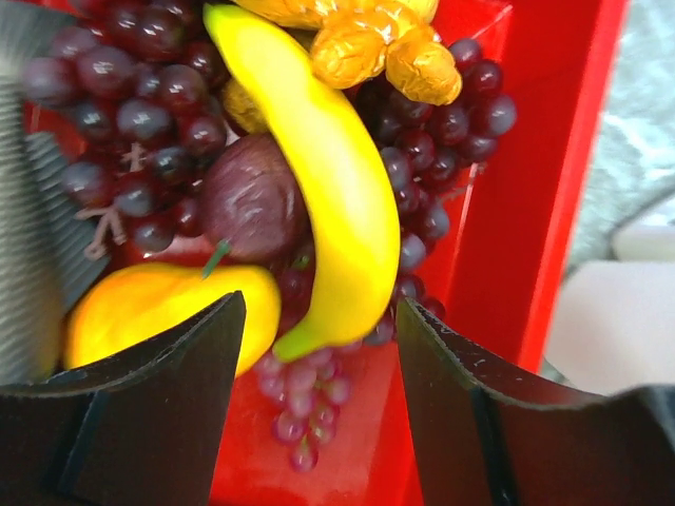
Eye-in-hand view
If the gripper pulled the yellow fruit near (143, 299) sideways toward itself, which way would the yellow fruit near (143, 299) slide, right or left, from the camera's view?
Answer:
Right
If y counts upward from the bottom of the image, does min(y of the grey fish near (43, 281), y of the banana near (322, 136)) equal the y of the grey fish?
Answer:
Yes
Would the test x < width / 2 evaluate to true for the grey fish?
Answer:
Yes
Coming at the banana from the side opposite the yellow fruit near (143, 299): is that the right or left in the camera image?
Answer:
Right
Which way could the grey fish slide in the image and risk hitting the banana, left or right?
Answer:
Right
